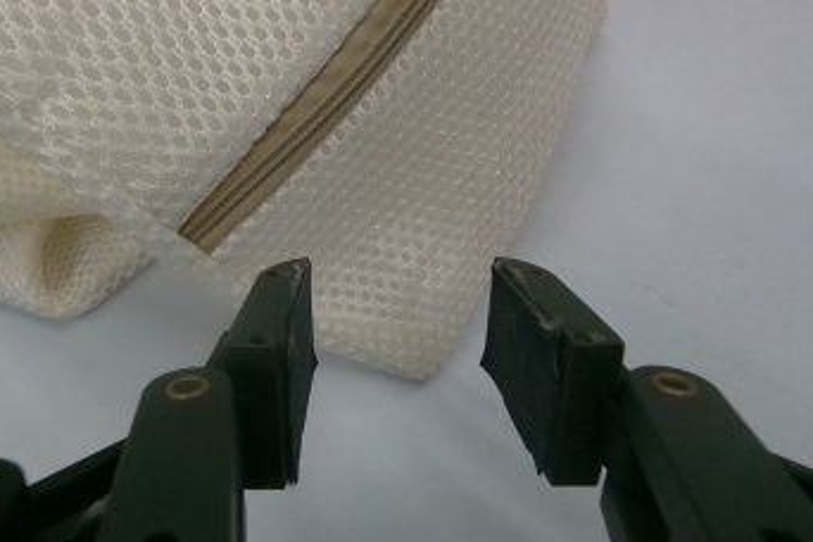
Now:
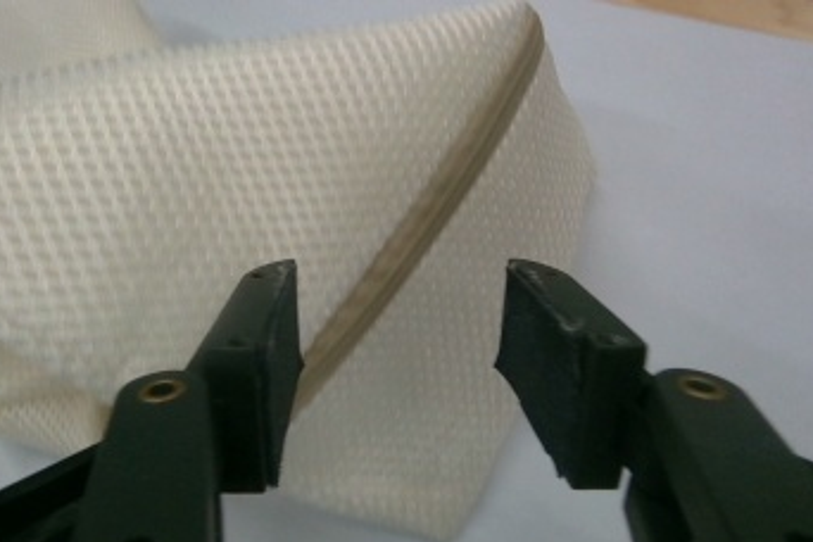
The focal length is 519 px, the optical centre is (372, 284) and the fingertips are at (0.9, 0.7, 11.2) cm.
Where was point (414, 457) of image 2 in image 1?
[392, 279]
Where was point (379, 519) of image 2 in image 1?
[348, 349]
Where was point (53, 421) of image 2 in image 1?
out of view
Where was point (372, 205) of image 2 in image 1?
out of view
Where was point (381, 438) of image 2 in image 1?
[355, 253]
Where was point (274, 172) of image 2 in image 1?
out of view
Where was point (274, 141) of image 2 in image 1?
out of view
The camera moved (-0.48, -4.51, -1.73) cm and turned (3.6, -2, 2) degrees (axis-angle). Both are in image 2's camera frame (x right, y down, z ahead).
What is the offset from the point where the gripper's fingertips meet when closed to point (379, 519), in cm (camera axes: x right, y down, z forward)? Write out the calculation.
Match in image 1: (348, 349)
Lens distortion: small
Without the rotation = (348, 349) rotated by (-3.6, 2, -2) degrees = (369, 383)
Disparity in y = 383 - 519 = -136 px
Pixels from centre = 383 - 284 = 99 px
Depth = (focal length * move down - pixels from centre * move ahead) / disparity = (519 * (-4.51) - 99 * (-1.73)) / (-136) = (-2340.69 - (-171.27)) / (-136) = -2169.42 / (-136) = 16.0 cm
Right of the camera = (x - centre x) * depth / focal length = (379 - 372) * 16.0 / 519 = 0.2 cm
Down from the camera = (y - centre y) * depth / focal length = (519 - 284) * 16.0 / 519 = 7.2 cm
Offset = (right, down, depth) - fingertips = (0.2, 7.2, 16.0) - (0.9, 0.7, 11.2) = (-0.7, 6.5, 4.8) cm
Is that point where the fingertips would close? no
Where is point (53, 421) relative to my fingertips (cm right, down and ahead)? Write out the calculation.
Match in image 1: out of view, so can't triangulate
Estimated depth ~ 19.6 cm
Right of the camera ~ -12.2 cm
Down from the camera ~ 5.2 cm
Offset = (right, down, depth) - fingertips = (-12.2, 5.2, 19.6) - (0.9, 0.7, 11.2) = (-13.1, 4.5, 8.4) cm
Is that point where the fingertips would close? no
